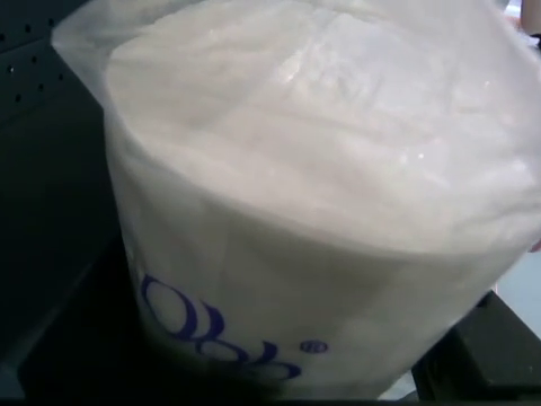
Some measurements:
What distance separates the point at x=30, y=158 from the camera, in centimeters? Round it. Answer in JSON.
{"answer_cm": 27}
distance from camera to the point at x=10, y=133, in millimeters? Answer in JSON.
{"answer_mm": 279}
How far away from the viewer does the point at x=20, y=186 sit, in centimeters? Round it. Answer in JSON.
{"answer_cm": 25}
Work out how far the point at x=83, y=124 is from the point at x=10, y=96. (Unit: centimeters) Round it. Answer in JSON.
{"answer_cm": 6}
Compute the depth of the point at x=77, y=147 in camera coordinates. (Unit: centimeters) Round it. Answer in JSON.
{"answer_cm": 29}
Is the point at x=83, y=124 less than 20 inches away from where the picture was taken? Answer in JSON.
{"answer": true}
